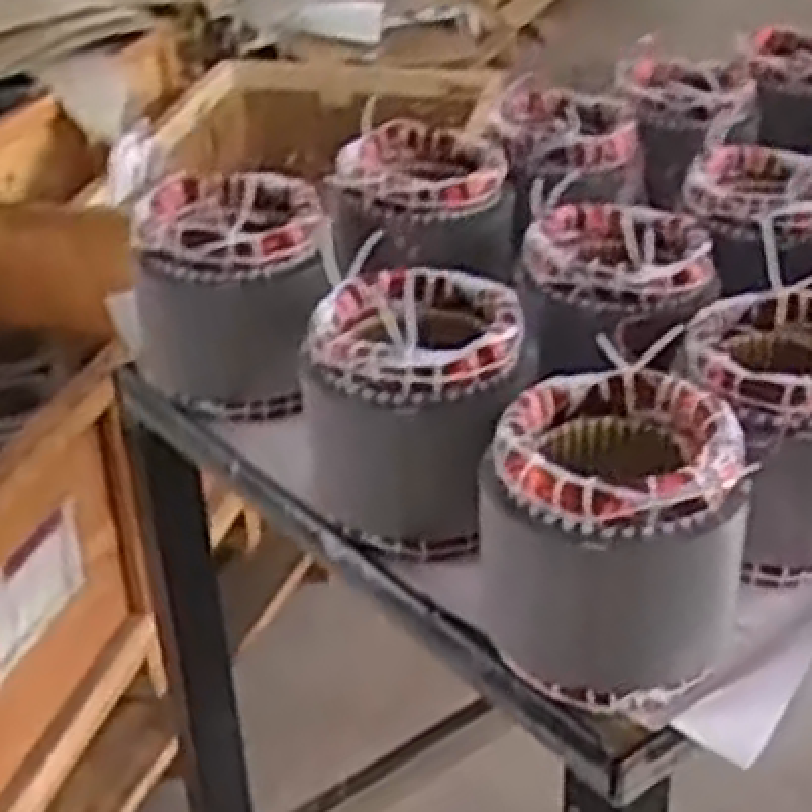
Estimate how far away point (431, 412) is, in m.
0.839
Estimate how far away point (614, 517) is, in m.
0.719
